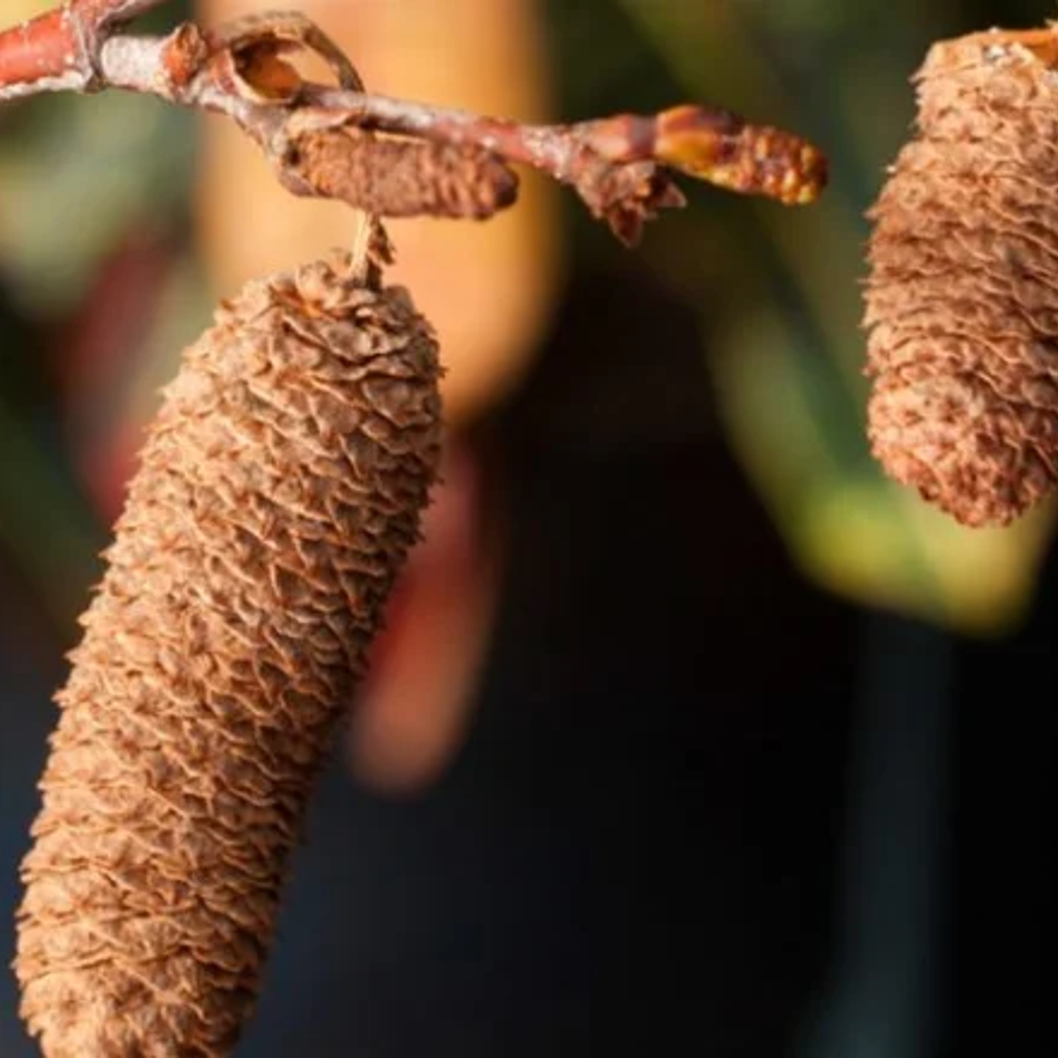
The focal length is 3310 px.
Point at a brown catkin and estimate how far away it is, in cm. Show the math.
Pixel: (220, 660)
Opposite edges: (97, 1049), (349, 277)
Span in pixels = √((349 - 97)² + (1049 - 277)²) = 812 px
Physical span ≈ 2.9 cm
Depth = focal length × physical span / span in pixels = 3310 × 2.9 / 812 = 11.8 cm
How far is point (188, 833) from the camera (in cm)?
11.8
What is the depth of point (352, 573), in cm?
11.8
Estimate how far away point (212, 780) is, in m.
0.118
